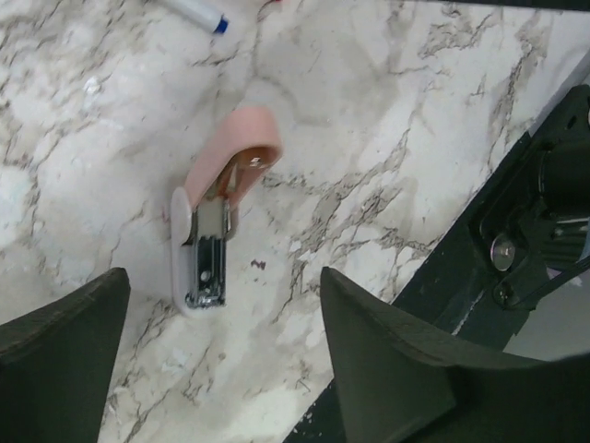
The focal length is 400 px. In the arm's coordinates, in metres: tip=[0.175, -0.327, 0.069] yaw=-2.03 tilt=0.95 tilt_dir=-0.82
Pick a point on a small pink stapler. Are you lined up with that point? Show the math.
Small pink stapler: at (242, 151)
Spot straight below the gripper: (180, 264)
Offset right in the picture ≈ 0.004 m
Offset up in the picture ≈ 0.046 m
Picture right, in the arm's axes = (cos(yaw), sin(yaw)) = (cos(-2.03), sin(-2.03)) = (-0.443, -0.896)
Picture up, in the arm's axes = (-sin(yaw), cos(yaw)) = (0.896, -0.443)
Move = offset right × picture right + offset up × picture up = 0.004 × (-0.443, -0.896) + 0.046 × (0.896, -0.443) = (0.039, -0.024) m
Goal = tip + move = (0.175, -0.327) + (0.039, -0.024) = (0.214, -0.351) m
Distance to move = √(0.039² + (-0.024)²) = 0.046 m
Lined up (within 0.02 m)? 0.046 ≥ 0.02, so no
